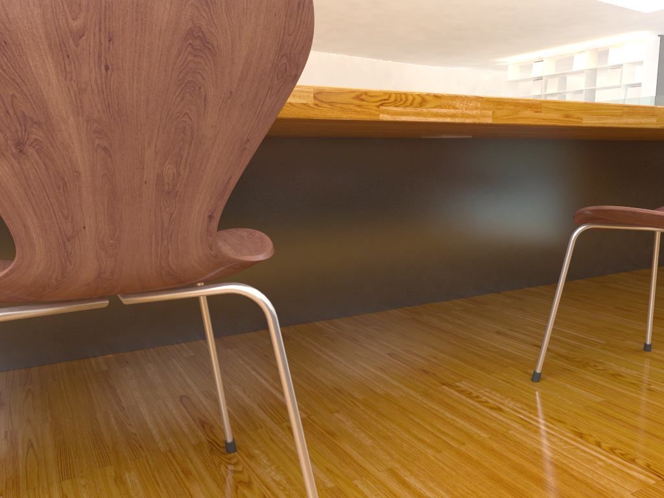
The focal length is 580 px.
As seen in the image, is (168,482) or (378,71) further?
(378,71)

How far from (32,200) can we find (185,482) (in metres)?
0.57

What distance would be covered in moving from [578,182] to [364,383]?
56.5 inches

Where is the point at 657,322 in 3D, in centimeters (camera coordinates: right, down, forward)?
(98, 22, 173)

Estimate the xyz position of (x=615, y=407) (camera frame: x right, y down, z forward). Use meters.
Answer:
(0.57, 0.32, 1.15)

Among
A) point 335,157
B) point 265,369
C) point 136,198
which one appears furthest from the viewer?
point 335,157

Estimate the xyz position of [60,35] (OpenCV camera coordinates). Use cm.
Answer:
(-22, -17, 47)

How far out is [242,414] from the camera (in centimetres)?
113

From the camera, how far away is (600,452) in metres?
0.98

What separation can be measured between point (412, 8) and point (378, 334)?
24.3 feet

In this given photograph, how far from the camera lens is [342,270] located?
178 cm

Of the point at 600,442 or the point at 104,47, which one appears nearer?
the point at 104,47

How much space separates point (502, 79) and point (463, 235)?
12109 mm

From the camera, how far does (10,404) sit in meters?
1.19

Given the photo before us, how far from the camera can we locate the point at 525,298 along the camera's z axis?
2.03m

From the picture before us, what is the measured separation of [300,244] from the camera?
1702 millimetres

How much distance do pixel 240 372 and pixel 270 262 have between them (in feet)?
1.32

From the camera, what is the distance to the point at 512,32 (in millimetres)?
8907

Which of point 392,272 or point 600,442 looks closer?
point 600,442

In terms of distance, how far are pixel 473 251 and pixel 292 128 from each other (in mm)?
1096

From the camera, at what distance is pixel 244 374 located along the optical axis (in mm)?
1341

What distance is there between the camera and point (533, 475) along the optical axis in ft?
2.99

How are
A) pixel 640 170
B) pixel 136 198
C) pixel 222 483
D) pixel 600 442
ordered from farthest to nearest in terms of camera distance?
1. pixel 640 170
2. pixel 600 442
3. pixel 222 483
4. pixel 136 198
